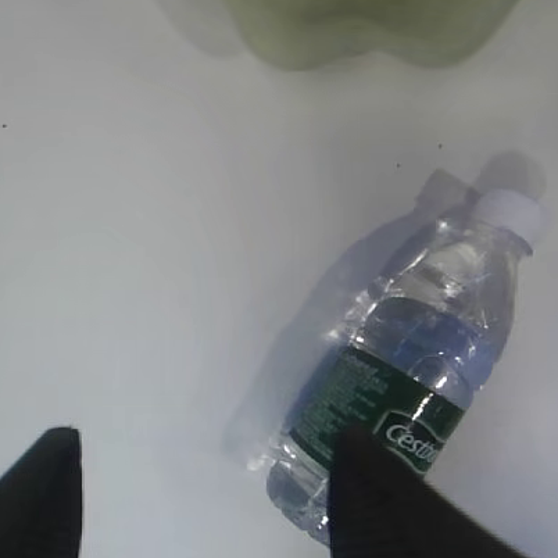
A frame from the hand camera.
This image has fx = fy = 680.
gripper to the bottle near (421, 337): go left or go right? -> right
Tell me whether the jaws would still fall short of the bottle near (421, 337) once pushed 38 centimetres along their axis. -> no
